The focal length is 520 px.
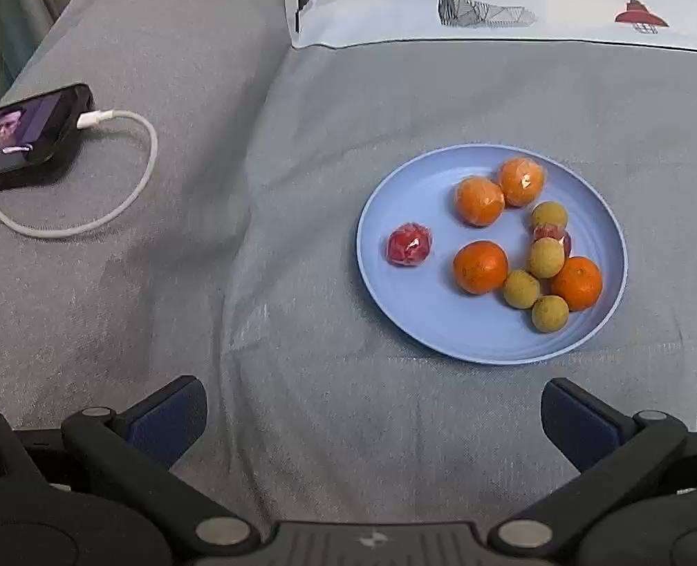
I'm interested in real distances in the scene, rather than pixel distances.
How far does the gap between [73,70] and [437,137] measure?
1.027 feet

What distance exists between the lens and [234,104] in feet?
1.189

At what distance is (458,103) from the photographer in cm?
47.9

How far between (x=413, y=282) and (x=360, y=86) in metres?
0.253

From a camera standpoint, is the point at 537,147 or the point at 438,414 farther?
the point at 537,147

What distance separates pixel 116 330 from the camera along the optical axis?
0.792ft

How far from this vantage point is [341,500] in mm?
288

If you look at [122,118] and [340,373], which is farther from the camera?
[340,373]

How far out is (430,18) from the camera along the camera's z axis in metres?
0.575

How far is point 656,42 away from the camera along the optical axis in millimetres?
512

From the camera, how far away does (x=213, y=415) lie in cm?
30.3

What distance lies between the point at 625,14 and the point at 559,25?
0.352 feet

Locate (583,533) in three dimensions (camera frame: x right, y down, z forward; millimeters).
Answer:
(32, 35, 60)

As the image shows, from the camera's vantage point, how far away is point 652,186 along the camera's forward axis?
0.394m

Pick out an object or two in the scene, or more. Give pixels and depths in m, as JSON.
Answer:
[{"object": "phone", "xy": [1, 141], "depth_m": 0.253}, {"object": "plate", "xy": [406, 294], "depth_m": 0.360}, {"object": "bed", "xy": [115, 280], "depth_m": 0.246}]

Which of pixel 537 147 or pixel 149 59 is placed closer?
pixel 149 59

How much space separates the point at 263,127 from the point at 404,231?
0.632 ft

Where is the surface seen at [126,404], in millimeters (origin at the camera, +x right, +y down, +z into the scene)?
(-113, 62, 240)
